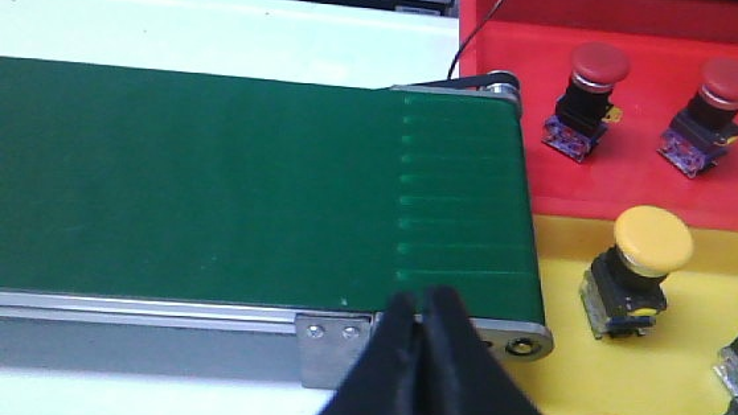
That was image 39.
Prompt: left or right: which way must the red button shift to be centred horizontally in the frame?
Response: Left.

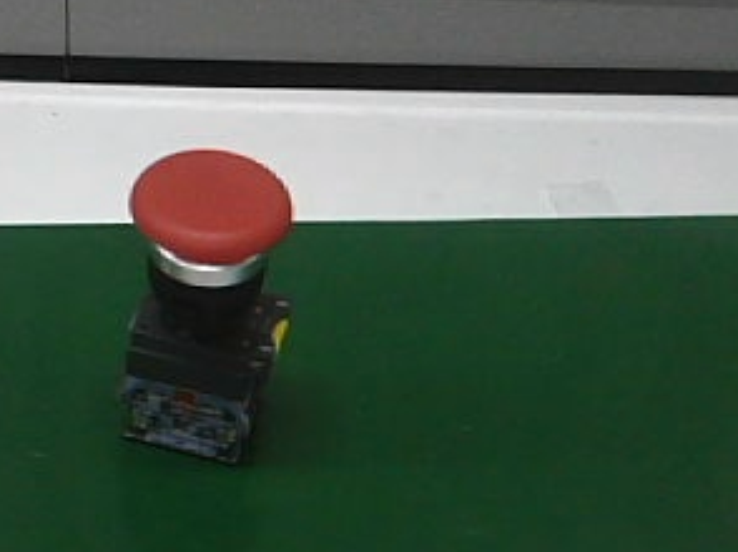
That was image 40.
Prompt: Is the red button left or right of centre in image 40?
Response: Left.

